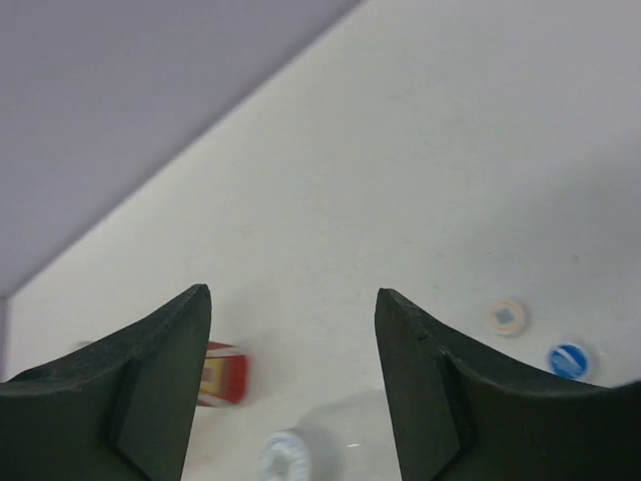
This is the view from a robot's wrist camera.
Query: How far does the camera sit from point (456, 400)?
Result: 76 millimetres
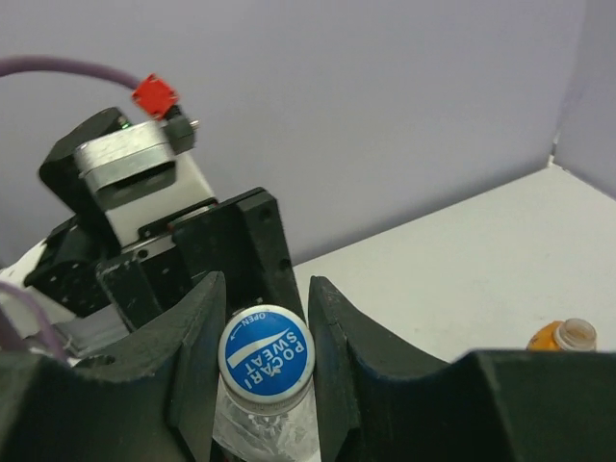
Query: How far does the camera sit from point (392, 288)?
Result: 739 millimetres
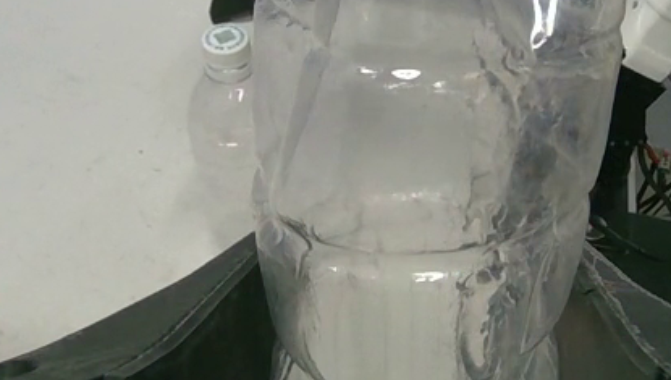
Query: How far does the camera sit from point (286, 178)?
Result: 93 millimetres
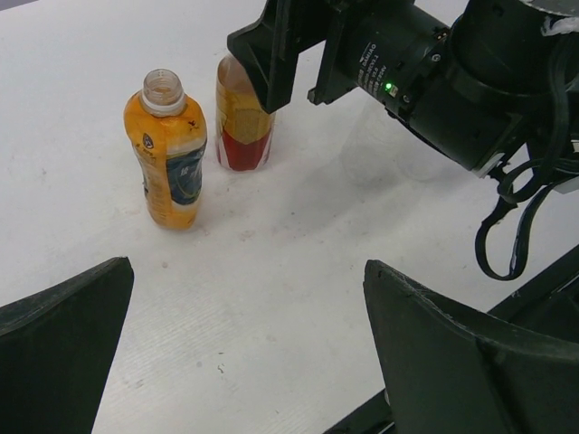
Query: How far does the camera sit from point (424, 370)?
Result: 96 millimetres
